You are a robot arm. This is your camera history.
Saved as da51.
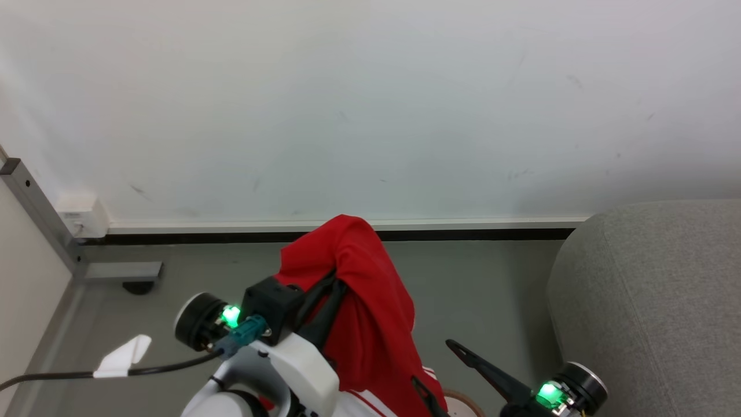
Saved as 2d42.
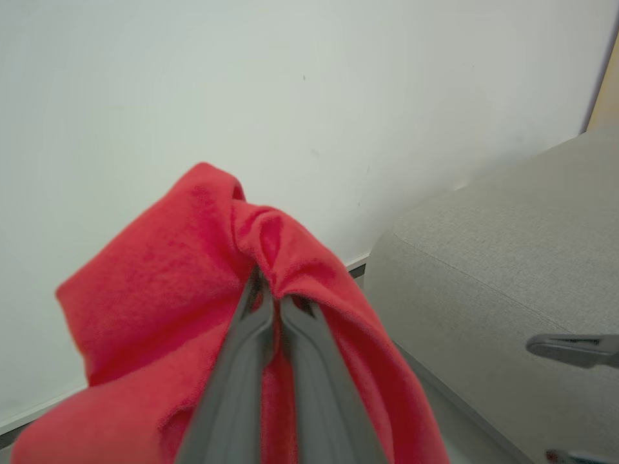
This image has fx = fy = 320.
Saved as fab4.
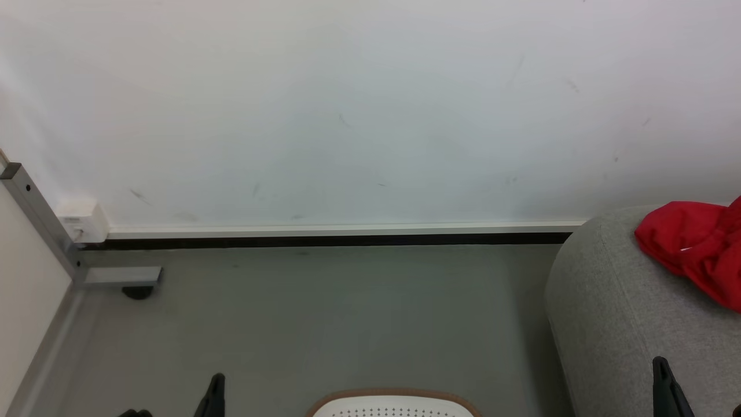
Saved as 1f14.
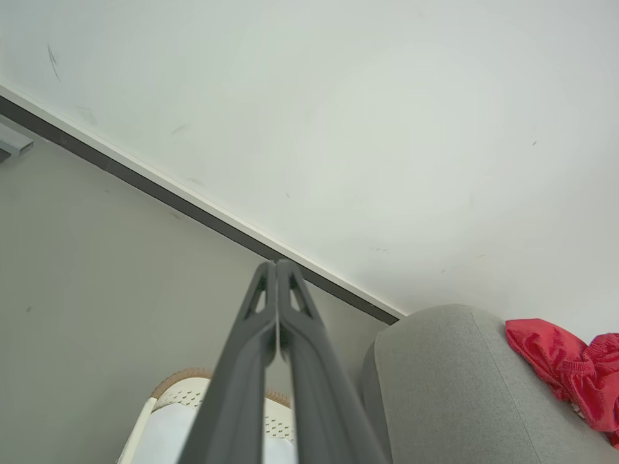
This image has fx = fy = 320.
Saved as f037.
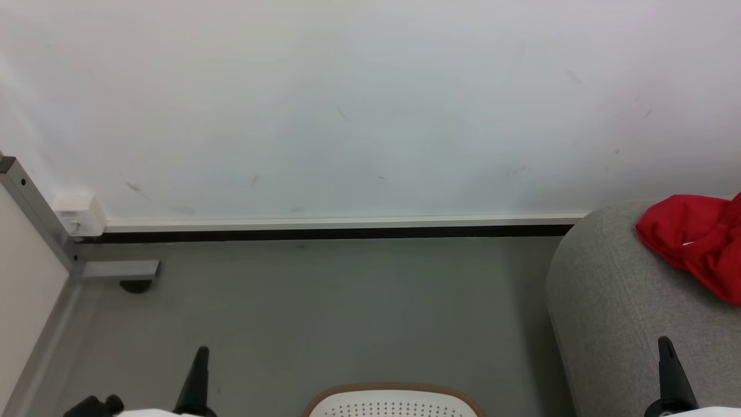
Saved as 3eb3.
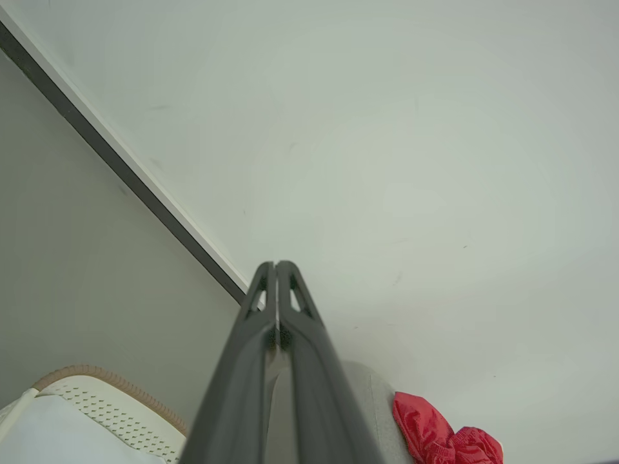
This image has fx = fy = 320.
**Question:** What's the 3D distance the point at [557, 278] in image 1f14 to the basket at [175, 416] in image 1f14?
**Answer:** 1022 mm

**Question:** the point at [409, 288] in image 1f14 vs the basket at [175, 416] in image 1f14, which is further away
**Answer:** the point at [409, 288] in image 1f14

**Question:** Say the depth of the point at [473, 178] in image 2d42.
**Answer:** 1181 mm

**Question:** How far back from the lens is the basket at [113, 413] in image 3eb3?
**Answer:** 374 mm

